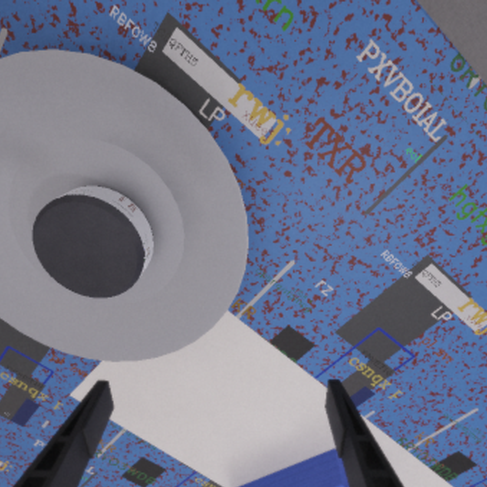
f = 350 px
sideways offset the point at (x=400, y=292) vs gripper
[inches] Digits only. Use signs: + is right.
5.8

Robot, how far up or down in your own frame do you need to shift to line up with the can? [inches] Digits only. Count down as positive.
-0.2

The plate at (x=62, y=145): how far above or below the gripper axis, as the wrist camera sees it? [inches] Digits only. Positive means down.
-2.7

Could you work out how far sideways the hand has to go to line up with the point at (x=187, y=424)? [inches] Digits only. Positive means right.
-2.1

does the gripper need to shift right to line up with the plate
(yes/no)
No

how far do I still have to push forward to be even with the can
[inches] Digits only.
5.8

